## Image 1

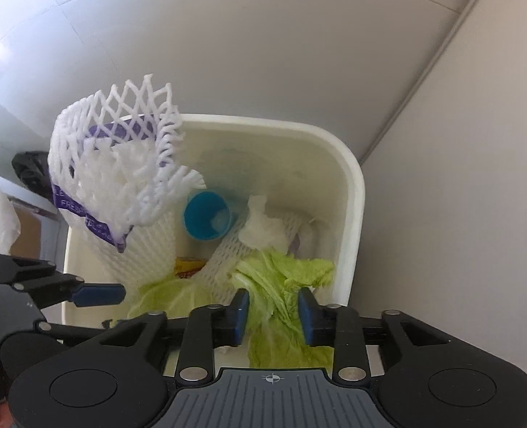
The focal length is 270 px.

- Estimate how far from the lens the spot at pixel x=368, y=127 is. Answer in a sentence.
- Its depth is about 0.308 meters.
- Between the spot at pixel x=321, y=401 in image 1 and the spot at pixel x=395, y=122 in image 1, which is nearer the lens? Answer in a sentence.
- It's the spot at pixel x=321, y=401 in image 1.
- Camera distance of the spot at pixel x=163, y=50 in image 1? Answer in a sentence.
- The depth is 0.225 meters.
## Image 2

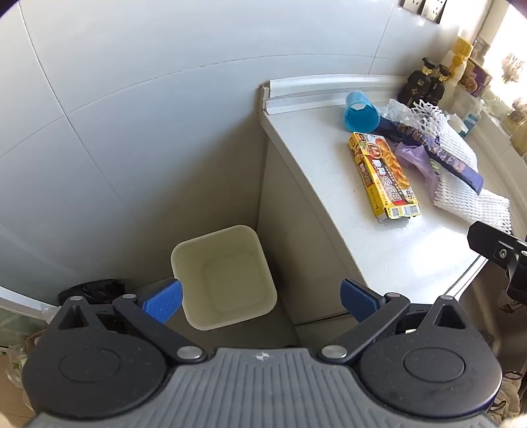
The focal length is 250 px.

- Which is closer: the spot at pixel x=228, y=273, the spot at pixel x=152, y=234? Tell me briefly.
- Closer: the spot at pixel x=152, y=234
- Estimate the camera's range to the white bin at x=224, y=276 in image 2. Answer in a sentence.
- The camera is 0.776 meters from the white bin at x=224, y=276 in image 2.
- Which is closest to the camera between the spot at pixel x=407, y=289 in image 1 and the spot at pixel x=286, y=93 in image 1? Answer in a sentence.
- The spot at pixel x=407, y=289 in image 1 sits closer.
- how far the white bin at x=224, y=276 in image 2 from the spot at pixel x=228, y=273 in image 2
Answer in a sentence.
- It's about 0.019 meters.
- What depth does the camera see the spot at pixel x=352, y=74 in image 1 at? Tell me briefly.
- 0.231 meters from the camera.
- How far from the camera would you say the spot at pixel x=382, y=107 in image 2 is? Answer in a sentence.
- That's 0.500 meters.
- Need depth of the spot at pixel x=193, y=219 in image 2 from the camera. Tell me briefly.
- Depth: 0.696 meters.
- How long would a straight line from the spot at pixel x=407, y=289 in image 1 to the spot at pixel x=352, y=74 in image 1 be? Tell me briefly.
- ~0.208 meters
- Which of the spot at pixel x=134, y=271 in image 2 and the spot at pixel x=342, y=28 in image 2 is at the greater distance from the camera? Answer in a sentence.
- The spot at pixel x=134, y=271 in image 2 is further.
